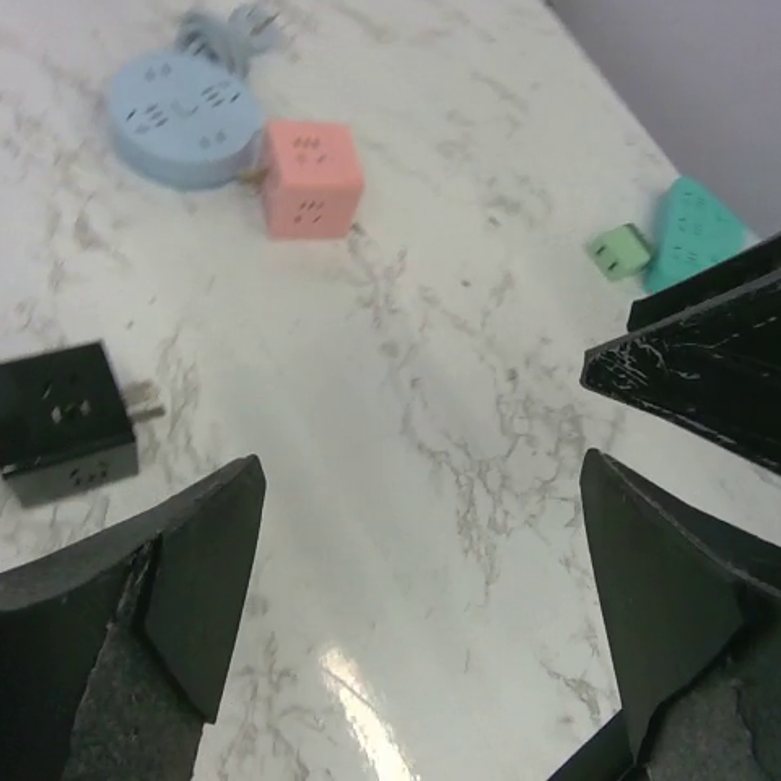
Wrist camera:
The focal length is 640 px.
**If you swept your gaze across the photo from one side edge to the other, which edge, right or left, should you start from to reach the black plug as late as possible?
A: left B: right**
B

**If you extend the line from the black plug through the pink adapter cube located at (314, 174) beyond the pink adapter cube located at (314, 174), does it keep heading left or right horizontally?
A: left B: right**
B

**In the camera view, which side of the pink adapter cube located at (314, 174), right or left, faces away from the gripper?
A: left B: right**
A

